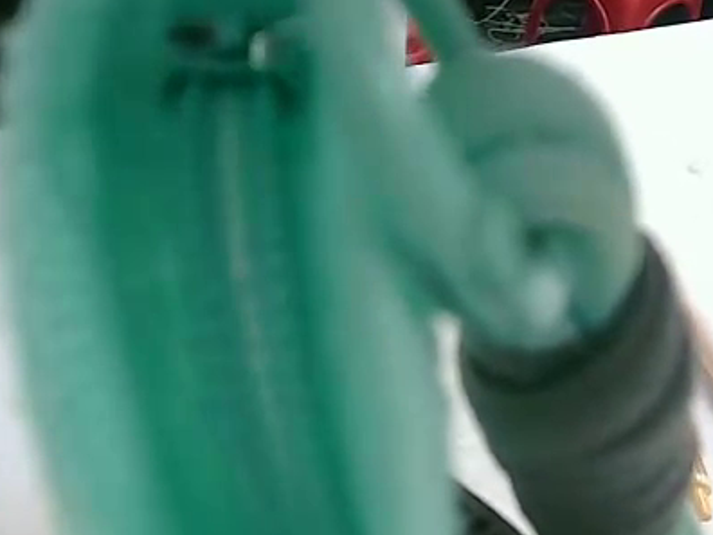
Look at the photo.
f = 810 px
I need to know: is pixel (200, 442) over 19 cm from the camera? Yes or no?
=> No.
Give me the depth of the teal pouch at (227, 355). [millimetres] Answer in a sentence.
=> From the viewpoint of this photo, the teal pouch at (227, 355) is 80 mm away.
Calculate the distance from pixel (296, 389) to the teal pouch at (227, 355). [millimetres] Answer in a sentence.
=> The distance separating pixel (296, 389) and the teal pouch at (227, 355) is roughly 8 mm.
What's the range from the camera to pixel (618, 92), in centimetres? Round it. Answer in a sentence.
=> The distance between the lens and pixel (618, 92) is 50 cm.
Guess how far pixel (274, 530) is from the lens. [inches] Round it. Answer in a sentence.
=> Measured from the camera, pixel (274, 530) is 3 in away.
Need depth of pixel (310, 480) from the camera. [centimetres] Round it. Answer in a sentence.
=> The camera sees pixel (310, 480) at a depth of 8 cm.
